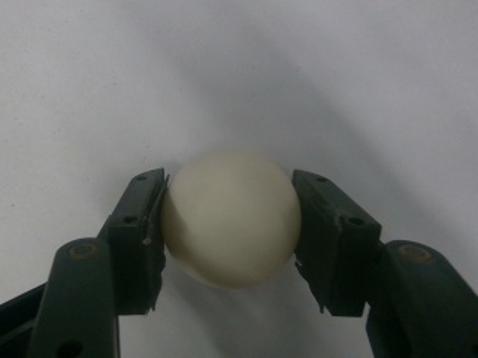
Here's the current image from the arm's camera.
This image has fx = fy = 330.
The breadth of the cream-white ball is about 1.4 in.
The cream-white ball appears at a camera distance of 3.1 in.
